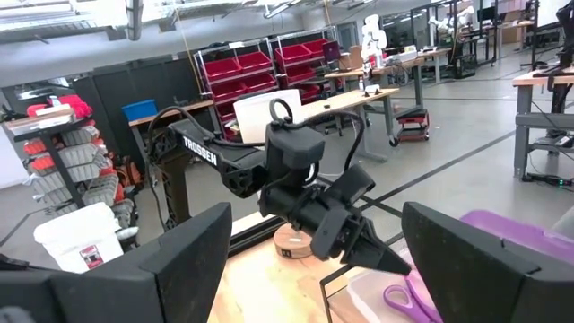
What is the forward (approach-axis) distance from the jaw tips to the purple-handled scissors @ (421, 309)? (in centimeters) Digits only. 17.7
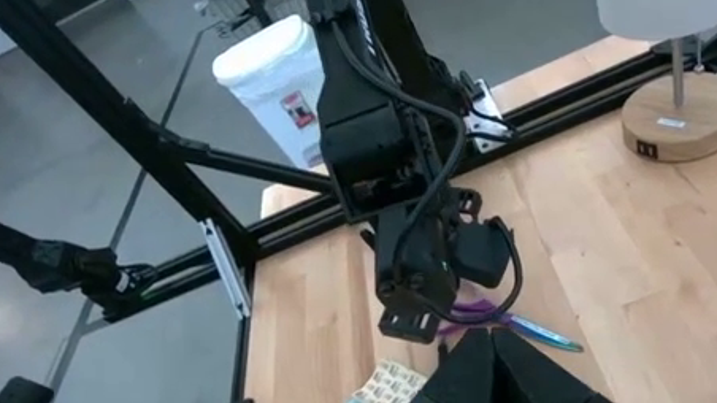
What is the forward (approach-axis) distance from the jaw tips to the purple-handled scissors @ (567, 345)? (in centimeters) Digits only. 36.8
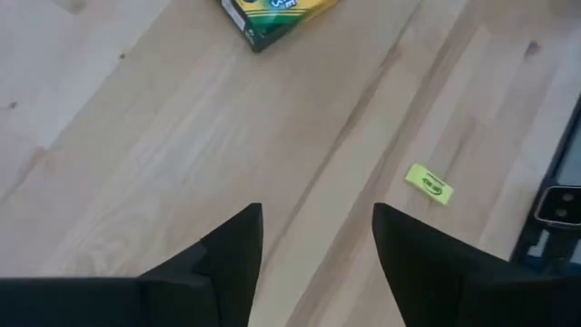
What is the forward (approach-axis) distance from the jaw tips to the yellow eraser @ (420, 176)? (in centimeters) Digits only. 17.2
